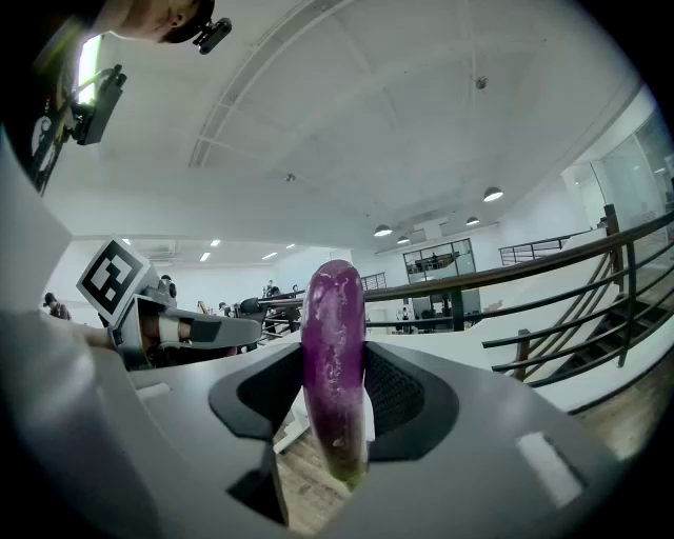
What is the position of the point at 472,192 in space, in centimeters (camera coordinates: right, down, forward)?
(461.7, -257.7, 418.5)

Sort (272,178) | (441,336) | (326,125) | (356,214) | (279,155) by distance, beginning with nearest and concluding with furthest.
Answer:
1. (441,336)
2. (326,125)
3. (279,155)
4. (272,178)
5. (356,214)

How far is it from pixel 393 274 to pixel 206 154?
7.322 metres

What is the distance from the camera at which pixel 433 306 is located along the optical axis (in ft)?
21.812

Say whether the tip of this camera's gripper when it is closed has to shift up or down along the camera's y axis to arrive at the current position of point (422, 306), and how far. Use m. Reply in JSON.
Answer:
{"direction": "down", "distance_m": 1.800}

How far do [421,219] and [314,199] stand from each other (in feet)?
14.976

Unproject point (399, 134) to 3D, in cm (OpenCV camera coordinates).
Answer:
(119.7, -256.6, 242.3)

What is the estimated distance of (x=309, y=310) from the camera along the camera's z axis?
3.94 inches

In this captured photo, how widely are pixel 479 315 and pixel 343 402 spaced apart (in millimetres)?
974

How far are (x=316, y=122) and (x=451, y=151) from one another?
3.069 m

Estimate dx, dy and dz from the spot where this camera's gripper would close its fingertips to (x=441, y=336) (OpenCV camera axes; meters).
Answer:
(0.531, 0.295, 0.573)

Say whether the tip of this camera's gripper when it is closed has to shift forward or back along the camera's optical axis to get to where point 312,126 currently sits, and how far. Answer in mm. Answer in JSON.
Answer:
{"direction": "forward", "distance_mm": 1980}

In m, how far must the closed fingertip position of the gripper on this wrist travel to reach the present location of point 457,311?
0.906

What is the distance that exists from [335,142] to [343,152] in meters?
0.294

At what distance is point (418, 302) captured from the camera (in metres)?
6.860

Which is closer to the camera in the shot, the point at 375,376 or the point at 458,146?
the point at 375,376

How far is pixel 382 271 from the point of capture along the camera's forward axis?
23.243ft

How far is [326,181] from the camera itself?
339.9 cm

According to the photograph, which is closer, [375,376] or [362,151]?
[375,376]

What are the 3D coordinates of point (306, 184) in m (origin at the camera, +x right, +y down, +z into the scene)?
(-0.707, -1.913, 3.413)

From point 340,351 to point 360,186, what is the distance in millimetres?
4298

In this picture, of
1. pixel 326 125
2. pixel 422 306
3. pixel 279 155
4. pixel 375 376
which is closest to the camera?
pixel 375 376

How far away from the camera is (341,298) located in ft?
0.324

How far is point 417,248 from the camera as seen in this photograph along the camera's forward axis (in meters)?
6.526

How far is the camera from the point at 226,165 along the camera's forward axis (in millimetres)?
2133

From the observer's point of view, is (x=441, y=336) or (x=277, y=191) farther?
(x=277, y=191)

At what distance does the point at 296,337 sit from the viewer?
109.3 centimetres
